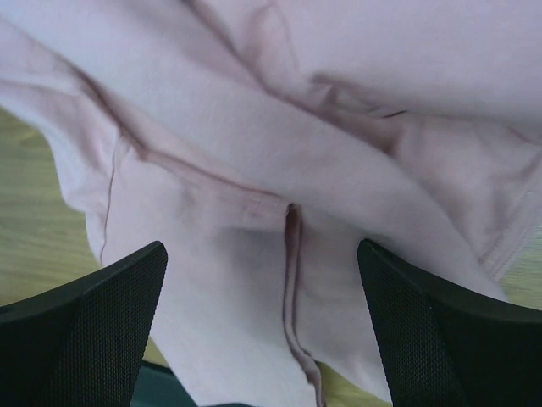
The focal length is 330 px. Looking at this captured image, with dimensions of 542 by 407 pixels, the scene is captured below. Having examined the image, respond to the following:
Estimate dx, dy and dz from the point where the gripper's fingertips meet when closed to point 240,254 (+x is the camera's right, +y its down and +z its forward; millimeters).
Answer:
(-12, 7, 32)

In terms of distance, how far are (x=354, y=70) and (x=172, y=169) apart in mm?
113

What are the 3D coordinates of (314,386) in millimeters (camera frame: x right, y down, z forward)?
(25, 108, 197)

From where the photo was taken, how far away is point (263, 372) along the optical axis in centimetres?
20.7

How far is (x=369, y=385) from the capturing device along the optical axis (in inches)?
6.78

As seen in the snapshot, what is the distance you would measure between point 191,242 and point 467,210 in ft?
0.47

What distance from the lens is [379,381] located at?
6.66 inches

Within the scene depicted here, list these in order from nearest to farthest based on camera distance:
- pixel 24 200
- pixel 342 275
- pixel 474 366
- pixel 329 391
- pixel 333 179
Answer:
pixel 474 366
pixel 333 179
pixel 342 275
pixel 329 391
pixel 24 200

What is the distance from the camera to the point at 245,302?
18.8 centimetres

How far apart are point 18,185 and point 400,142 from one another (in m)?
0.29

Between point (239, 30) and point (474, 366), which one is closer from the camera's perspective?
point (474, 366)

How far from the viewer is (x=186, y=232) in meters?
0.19

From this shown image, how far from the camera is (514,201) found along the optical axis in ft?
0.47

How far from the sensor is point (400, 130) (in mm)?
147

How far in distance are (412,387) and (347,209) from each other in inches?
2.59

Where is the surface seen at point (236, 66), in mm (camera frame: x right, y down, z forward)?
(-16, -59, 141)

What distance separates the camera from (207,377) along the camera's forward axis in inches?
9.20

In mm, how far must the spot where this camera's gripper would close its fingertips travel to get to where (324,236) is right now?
34

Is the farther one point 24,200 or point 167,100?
point 24,200

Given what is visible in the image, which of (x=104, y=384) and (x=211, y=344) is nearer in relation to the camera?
(x=104, y=384)

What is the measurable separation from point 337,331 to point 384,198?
81 millimetres

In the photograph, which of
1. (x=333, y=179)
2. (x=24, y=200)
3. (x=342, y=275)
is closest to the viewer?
(x=333, y=179)

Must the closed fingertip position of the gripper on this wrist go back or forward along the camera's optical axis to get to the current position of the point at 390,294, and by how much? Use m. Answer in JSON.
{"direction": "back", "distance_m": 0.037}

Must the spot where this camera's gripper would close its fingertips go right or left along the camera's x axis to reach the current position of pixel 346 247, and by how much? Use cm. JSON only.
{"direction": "right", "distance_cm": 4.1}

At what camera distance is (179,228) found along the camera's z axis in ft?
0.64

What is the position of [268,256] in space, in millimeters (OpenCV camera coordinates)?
(-3, 27, 175)

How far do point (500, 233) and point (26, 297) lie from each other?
38.0cm
